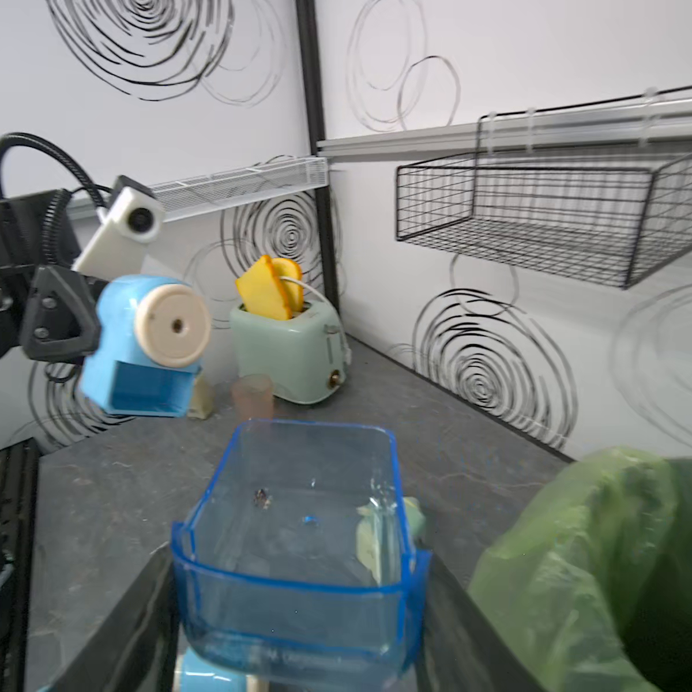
Input: Lateral shift needed to align the end effector with the green bag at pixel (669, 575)? Report lengths in centimetres. Leave out the unit. Count right as positive.
Output: 24.6
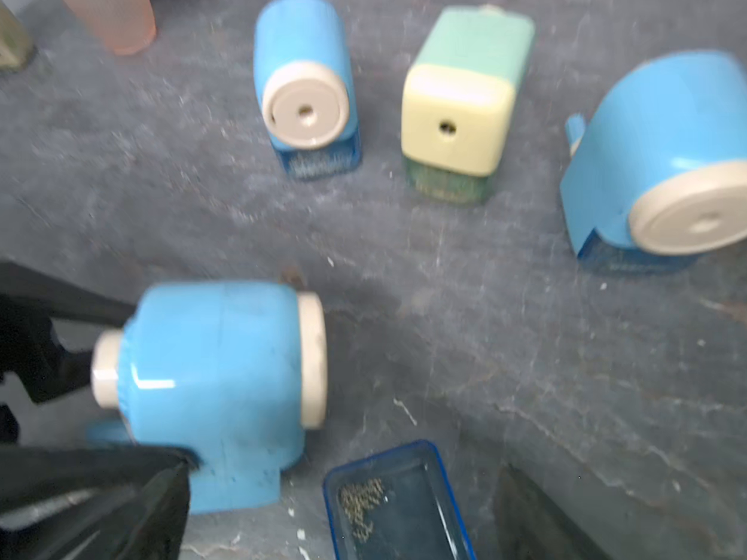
Input: Lateral shift needed to align the end effector with the blue sharpener at pixel (303, 75)? Report lengths in centimetres. Leave out the unit. Positive means right.
Output: -2.2
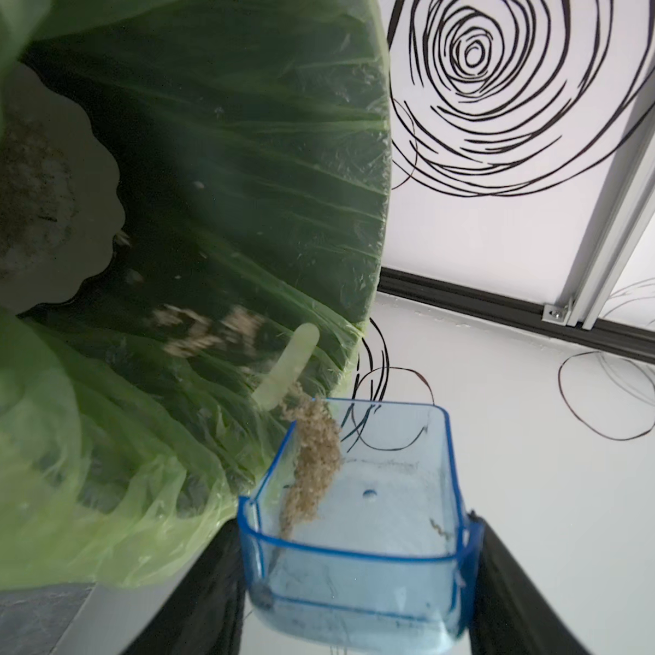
Input: Lateral shift needed to align the end effector with the green bag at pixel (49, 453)? Report lengths in centimetres. Leave out the unit. Use signs: + is right.
Output: -6.4
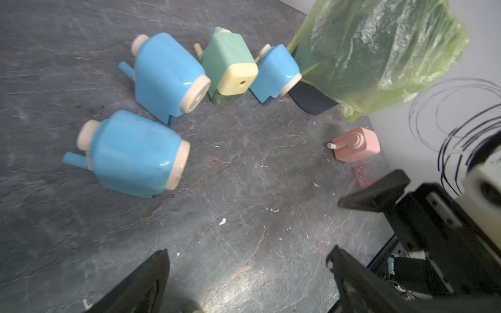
Input: Lateral shift needed to align the end effector with the green-and-yellow sharpener? Report lengths in centimetres. Leave out the unit. Count right as positive.
Output: -2.9
